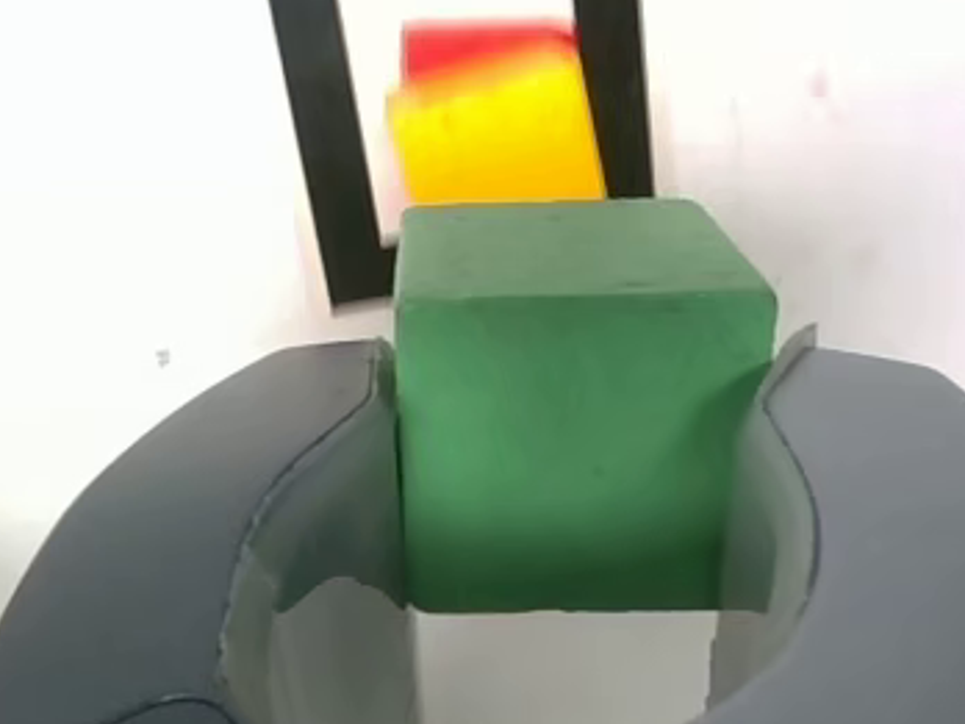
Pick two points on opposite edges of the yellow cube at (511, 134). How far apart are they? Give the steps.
True size ≈ 3.9 cm
Opposite edges: (398, 157), (588, 119)
Size in pixels = √((588 − 398)² + (157 − 119)²) = 194 px
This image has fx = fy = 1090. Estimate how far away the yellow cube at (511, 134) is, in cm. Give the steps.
Distance = focal length × true size ÷ size in pixels = 1090 × 3.9 ÷ 194 = 21.9 cm
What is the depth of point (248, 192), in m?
0.30
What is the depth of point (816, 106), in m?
0.30
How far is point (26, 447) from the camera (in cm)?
33.4
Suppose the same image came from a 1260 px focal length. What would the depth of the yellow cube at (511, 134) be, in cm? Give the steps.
Distance = focal length × true size ÷ size in pixels = 1260 × 3.9 ÷ 194 = 25.3 cm
